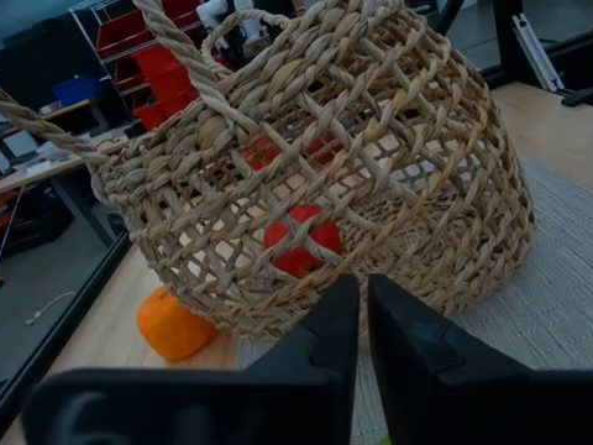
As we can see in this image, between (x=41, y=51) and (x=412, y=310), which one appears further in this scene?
(x=41, y=51)

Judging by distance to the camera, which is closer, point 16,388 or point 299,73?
point 299,73

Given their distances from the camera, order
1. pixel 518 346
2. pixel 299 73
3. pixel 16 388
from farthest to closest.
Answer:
pixel 16 388 > pixel 518 346 > pixel 299 73

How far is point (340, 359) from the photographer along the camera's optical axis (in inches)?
2.46

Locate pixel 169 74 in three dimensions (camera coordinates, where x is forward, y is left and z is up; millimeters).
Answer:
(1982, 603, 709)

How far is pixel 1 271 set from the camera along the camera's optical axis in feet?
11.978

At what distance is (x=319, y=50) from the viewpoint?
178mm

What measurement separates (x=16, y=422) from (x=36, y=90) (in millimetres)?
4240

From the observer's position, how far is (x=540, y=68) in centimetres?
61.1

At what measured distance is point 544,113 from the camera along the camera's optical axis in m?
0.546

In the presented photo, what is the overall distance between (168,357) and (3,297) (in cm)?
343.4

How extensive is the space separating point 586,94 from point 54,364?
0.772m

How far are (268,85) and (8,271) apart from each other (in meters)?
4.221

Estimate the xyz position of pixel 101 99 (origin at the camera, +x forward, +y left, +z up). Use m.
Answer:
(3.707, 1.718, 1.092)

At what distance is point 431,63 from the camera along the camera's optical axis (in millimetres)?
200

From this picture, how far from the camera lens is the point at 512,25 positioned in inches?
24.84

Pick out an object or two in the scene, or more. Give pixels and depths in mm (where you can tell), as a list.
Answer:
- orange (174,324): 372 mm
- basket (316,173)

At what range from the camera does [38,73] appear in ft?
12.533
